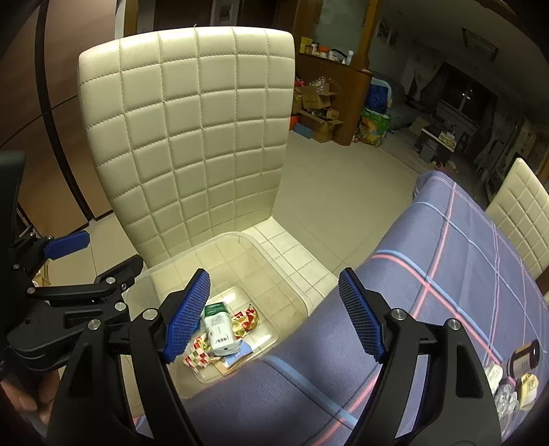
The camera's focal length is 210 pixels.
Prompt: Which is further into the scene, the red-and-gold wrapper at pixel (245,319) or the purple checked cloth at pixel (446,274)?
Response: the red-and-gold wrapper

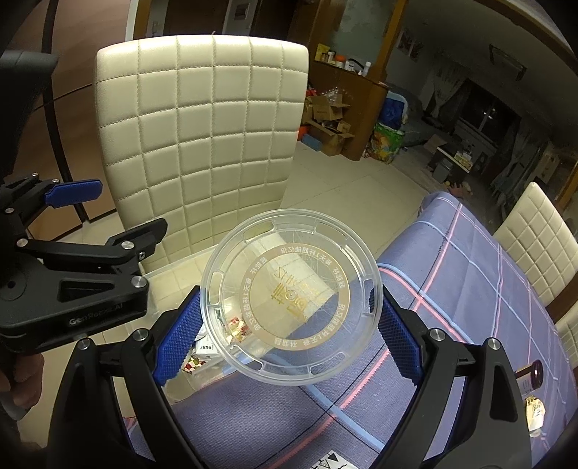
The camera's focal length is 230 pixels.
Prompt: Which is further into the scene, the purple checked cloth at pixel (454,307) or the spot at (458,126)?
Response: the spot at (458,126)

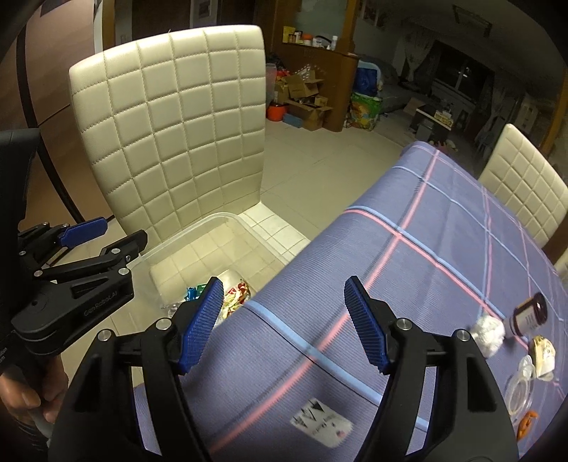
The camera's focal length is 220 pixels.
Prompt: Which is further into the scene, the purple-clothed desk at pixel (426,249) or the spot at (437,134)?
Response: the spot at (437,134)

